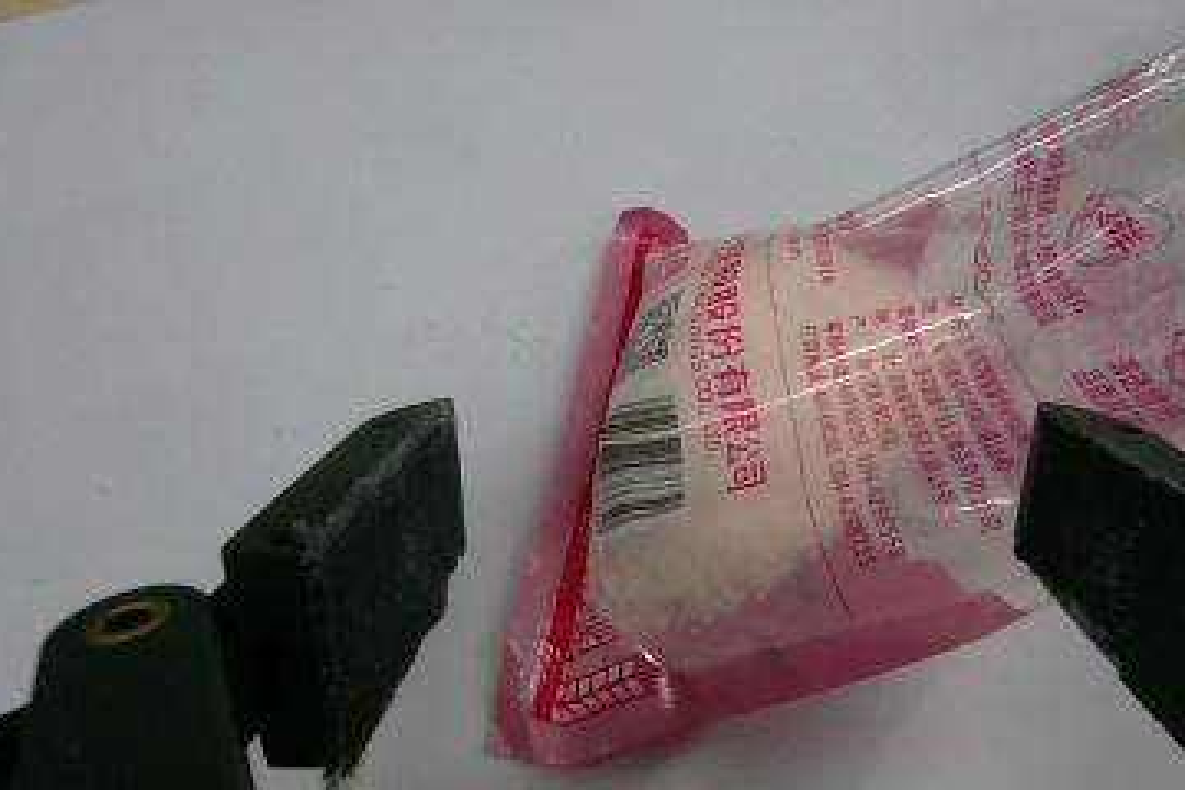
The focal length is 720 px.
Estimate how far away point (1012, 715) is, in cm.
16.0
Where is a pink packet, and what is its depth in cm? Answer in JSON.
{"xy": [1117, 271], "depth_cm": 14.1}
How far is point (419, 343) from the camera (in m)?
0.204
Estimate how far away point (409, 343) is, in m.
0.204
